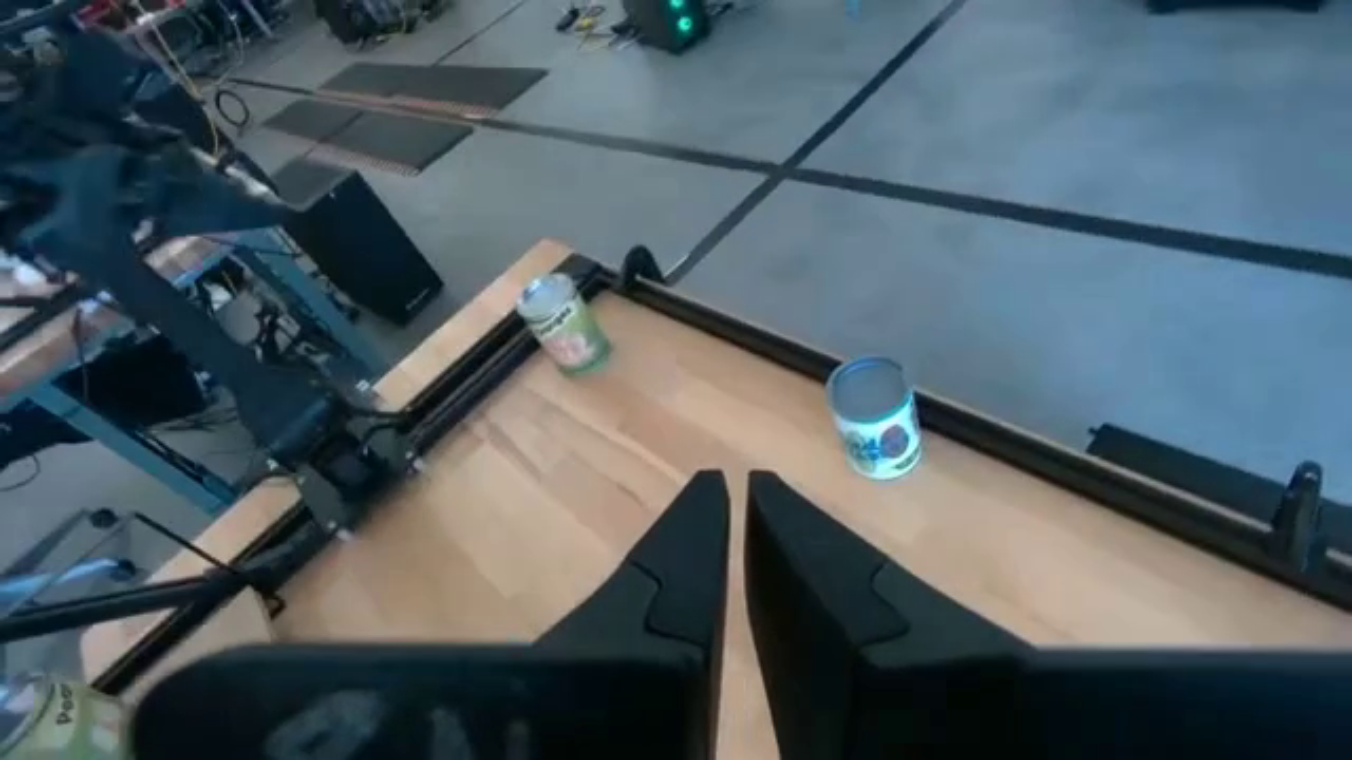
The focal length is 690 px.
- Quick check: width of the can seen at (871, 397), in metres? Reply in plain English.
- A gripper closing on the can seen at (871, 397) needs an opening of about 0.058 m.
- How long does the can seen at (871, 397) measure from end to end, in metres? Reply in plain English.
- Measured end to end, the can seen at (871, 397) is approximately 0.100 m.
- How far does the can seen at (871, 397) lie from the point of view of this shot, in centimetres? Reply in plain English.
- Looking through the camera, the can seen at (871, 397) is about 52.0 cm away.
